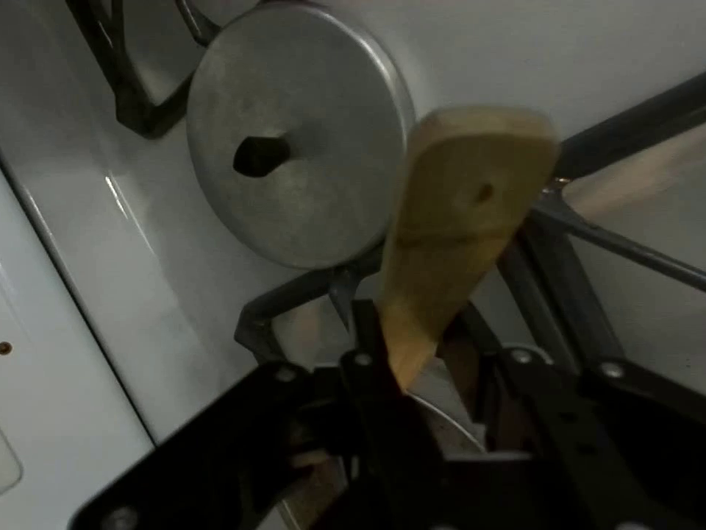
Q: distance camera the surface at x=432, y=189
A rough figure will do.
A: 11cm
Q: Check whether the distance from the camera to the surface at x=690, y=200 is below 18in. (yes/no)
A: yes
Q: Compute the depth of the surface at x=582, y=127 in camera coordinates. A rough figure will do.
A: 26cm
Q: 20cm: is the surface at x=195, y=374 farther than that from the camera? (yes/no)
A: yes
